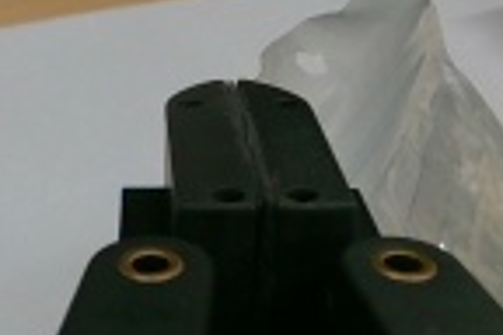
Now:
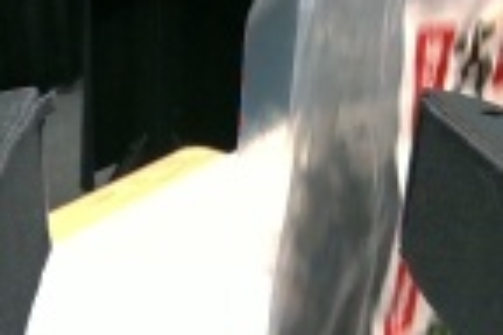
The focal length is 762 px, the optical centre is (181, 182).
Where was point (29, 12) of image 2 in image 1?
out of view
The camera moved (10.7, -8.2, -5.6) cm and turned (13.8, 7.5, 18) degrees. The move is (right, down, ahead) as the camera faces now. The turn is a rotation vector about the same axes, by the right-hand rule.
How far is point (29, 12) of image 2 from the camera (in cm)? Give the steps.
In image 1: out of view, so can't triangulate
Depth by eye ~ 278.6 cm
